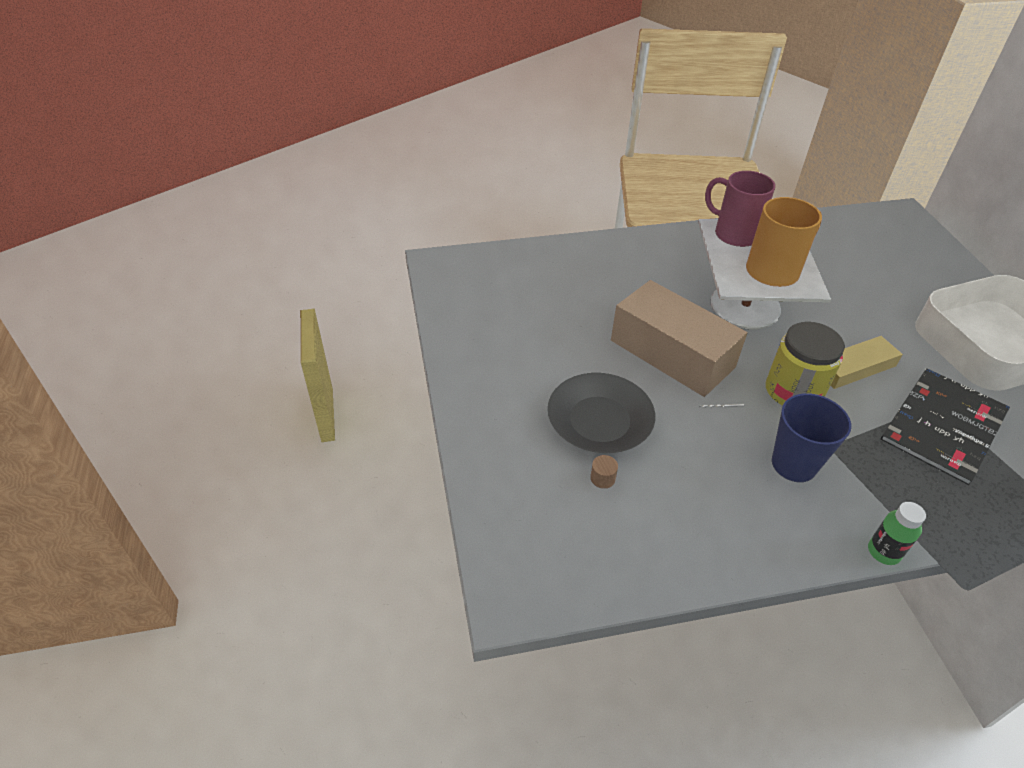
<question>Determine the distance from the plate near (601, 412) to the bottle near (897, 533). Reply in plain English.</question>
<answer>Close to 42 centimeters.</answer>
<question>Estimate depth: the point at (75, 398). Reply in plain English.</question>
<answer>About 225 centimeters.</answer>
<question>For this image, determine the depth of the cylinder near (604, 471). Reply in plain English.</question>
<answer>The camera is 101 centimeters from the cylinder near (604, 471).</answer>
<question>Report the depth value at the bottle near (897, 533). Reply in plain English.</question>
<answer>Looks like 91 centimeters.</answer>
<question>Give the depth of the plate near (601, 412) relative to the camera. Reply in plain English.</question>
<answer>112 centimeters, roughly.</answer>
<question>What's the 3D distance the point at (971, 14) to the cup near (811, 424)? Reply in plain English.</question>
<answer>That's roughly 165 centimeters.</answer>
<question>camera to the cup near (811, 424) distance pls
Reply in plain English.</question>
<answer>Somewhere near 104 centimeters.</answer>
